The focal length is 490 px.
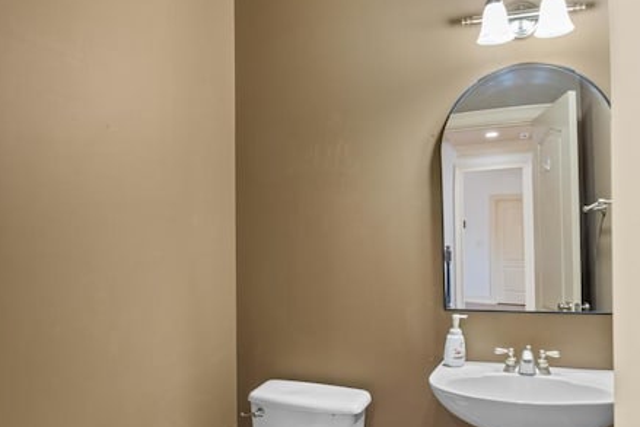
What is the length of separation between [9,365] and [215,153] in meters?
1.10

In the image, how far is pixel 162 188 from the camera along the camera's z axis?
170cm

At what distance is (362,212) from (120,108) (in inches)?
37.6

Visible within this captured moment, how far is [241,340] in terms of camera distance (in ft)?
6.92

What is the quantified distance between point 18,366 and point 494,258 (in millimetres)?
1534

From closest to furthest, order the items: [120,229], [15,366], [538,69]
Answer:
1. [15,366]
2. [120,229]
3. [538,69]

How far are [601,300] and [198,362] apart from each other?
1.45 meters

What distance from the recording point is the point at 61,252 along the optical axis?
131cm

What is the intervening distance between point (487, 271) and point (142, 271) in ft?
4.00

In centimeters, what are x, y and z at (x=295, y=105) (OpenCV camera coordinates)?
(-10, -45, 209)

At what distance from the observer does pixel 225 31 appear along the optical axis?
212 cm

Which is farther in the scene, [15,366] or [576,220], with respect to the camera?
[576,220]

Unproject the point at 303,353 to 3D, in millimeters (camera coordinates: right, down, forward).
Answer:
(-66, 578, 2012)

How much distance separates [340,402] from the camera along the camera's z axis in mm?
1752

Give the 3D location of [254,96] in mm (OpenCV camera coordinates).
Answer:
(-284, -501, 2154)

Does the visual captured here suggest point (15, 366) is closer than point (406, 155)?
Yes

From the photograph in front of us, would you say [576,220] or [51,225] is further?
[576,220]

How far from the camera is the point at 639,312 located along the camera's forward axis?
438 mm

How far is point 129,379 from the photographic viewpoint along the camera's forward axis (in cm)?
150

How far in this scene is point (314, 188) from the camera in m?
2.04

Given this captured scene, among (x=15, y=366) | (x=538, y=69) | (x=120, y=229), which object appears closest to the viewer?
(x=15, y=366)

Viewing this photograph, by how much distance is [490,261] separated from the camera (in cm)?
183

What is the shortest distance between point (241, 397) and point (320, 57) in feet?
4.83
